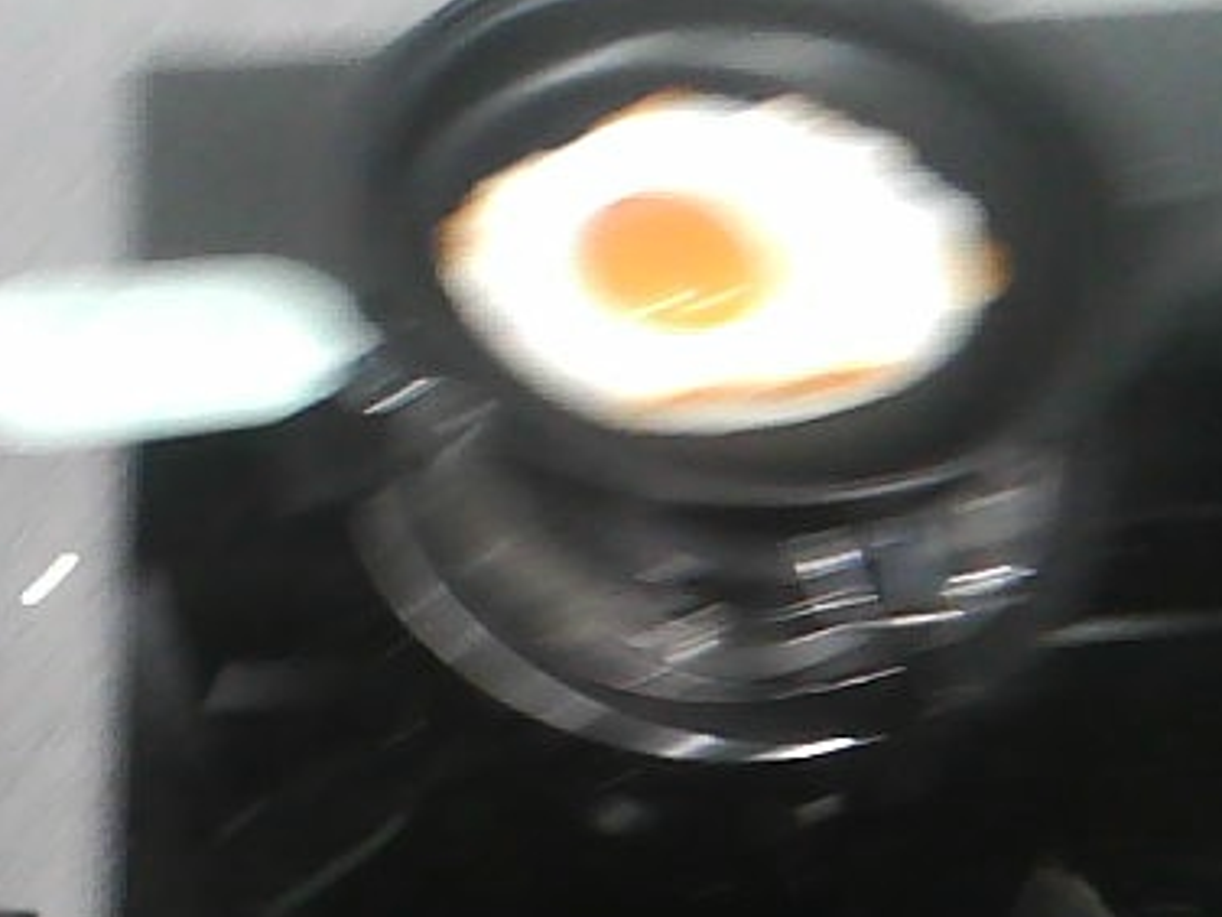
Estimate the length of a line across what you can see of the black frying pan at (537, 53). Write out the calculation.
Physical size ≈ 16.0 cm
Edge pixels: (365, 239), (1158, 239)
Apparent size = 1158 - 365 = 793 px
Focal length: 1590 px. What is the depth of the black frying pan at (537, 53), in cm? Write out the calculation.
Distance = focal length * physical size / apparent size = 1590 * 16.0 / 793 = 32.1 cm
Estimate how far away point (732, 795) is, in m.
0.346
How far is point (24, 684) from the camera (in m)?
0.357
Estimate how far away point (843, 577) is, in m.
0.352
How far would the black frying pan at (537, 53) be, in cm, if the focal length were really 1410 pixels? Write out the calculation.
Distance = focal length * physical size / apparent size = 1410 * 16.0 / 793 = 28.4 cm
